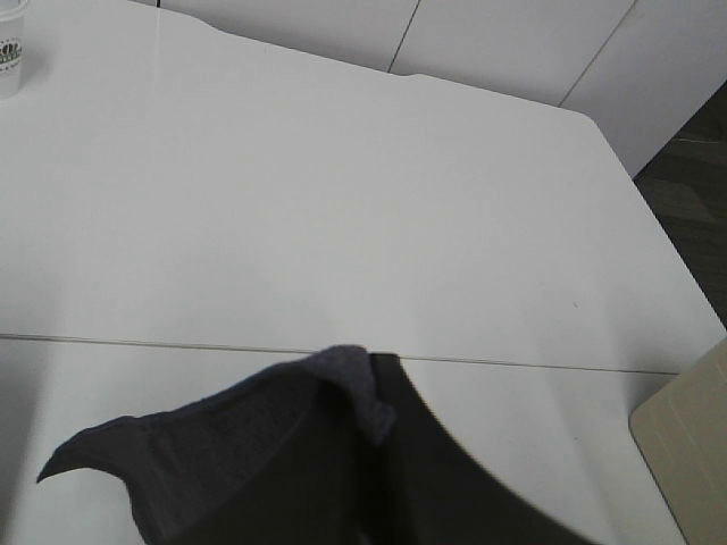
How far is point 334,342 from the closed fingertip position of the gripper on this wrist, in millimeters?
472

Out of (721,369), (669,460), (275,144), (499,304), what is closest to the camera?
(721,369)

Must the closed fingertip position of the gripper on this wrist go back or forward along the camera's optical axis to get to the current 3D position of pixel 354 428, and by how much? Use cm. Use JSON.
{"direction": "back", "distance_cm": 2.9}

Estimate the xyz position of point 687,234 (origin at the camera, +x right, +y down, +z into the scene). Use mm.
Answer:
(1383, -56, 2397)

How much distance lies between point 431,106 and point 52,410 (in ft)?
2.415

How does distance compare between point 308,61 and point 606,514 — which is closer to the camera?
point 606,514

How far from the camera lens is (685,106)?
1.306 metres

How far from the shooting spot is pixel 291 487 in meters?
0.071

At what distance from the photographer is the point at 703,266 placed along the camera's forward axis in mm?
2272

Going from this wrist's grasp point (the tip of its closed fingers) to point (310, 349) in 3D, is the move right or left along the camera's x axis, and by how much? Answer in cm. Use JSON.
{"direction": "left", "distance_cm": 5.2}

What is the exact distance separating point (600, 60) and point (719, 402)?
0.808 m

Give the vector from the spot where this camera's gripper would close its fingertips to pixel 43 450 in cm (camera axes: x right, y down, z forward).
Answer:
(-24.3, 12.3, 31.2)

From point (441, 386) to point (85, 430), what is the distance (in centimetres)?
33.8

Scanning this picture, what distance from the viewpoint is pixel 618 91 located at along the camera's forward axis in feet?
4.004

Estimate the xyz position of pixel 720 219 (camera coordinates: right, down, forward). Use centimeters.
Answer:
(163.8, -12.8, 258.0)

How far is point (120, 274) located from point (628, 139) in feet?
3.995

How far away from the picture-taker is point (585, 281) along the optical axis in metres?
0.801

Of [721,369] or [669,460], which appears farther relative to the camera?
[669,460]

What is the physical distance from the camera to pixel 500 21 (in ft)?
3.362

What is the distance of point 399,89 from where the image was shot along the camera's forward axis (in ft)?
3.183

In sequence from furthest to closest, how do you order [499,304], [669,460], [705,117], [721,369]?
[705,117]
[499,304]
[669,460]
[721,369]

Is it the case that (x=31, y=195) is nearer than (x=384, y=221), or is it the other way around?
(x=31, y=195)

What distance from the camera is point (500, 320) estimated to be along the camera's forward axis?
27.22 inches

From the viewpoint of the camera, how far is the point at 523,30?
1.050 metres

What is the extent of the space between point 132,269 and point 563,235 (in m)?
0.613

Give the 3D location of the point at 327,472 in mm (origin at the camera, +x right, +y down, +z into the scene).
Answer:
(-4, 30, 75)

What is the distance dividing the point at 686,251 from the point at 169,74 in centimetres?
221.7
